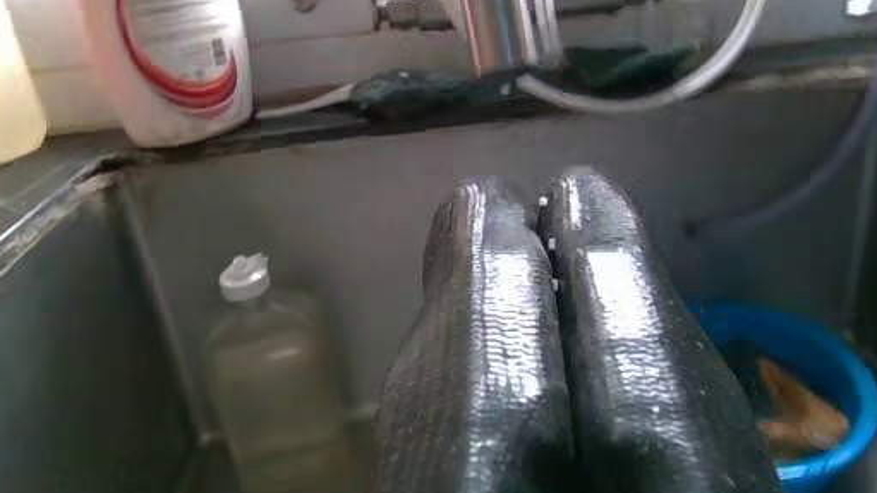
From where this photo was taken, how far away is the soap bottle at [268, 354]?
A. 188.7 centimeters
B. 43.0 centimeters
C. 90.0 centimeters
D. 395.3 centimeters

B

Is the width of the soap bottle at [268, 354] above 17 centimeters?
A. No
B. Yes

A

